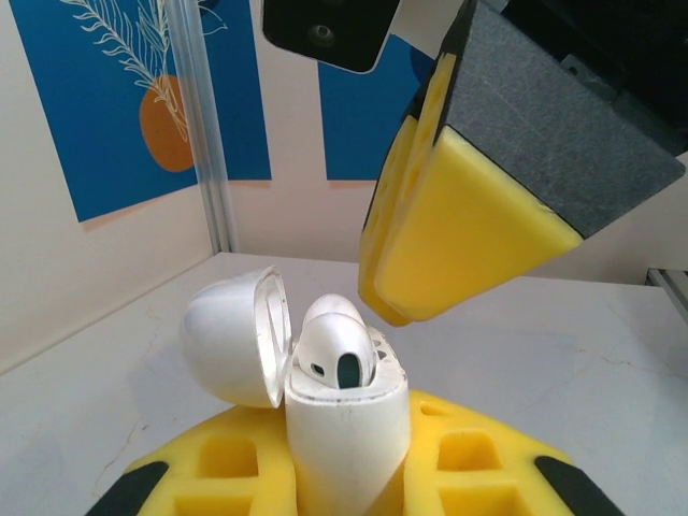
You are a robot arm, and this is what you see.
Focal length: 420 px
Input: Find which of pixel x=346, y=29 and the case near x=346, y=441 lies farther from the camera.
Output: Pixel x=346, y=29.
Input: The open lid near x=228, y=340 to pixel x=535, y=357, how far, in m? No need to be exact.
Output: 0.43 metres.
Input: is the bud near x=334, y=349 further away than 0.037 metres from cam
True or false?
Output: True.
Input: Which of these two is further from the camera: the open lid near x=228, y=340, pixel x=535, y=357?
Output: Pixel x=535, y=357.
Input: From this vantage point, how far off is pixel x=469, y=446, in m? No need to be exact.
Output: 0.07 metres.
